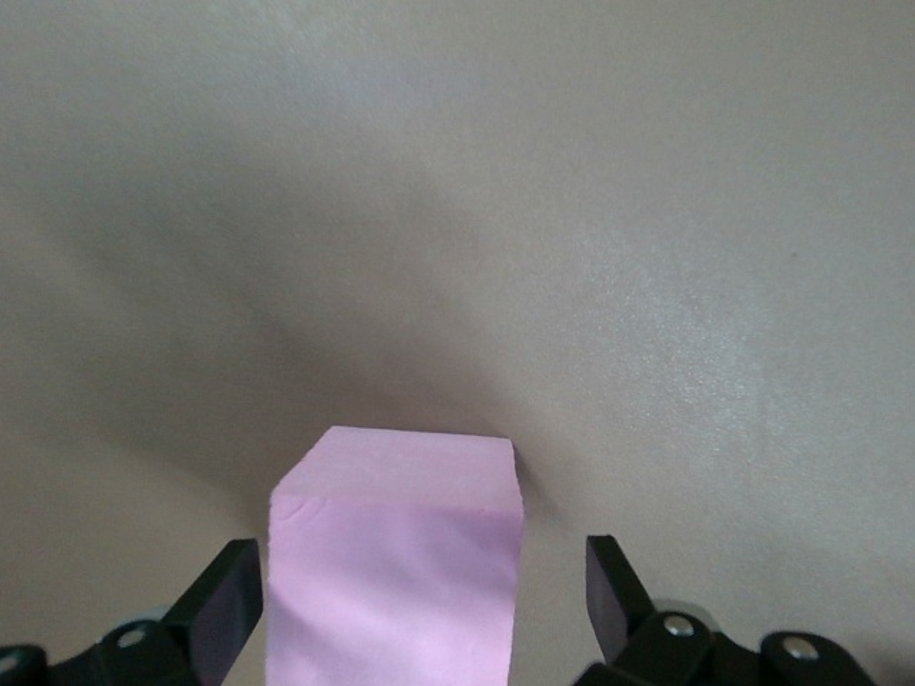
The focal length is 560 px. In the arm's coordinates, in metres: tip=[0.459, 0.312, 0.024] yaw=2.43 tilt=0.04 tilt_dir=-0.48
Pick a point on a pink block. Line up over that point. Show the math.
Pink block: pixel (395, 525)
Where the gripper would land: (424, 546)
Error right in the picture ≈ -0.003 m
Error up in the picture ≈ 0.022 m
Picture right, in the arm's axes = (cos(yaw), sin(yaw)) = (cos(2.43), sin(2.43)) = (-0.757, 0.653)
Picture up, in the arm's axes = (-sin(yaw), cos(yaw)) = (-0.653, -0.757)
Move = error right × picture right + error up × picture up = -0.003 × (-0.757, 0.653) + 0.022 × (-0.653, -0.757) = (-0.012, -0.019) m
Target = tip + move = (0.459, 0.312) + (-0.012, -0.019) = (0.447, 0.293) m
Length of the move = √((-0.012)² + (-0.019)²) = 0.022 m
Lined up before moving (within 0.02 m)? 0.022 ≥ 0.02, so no
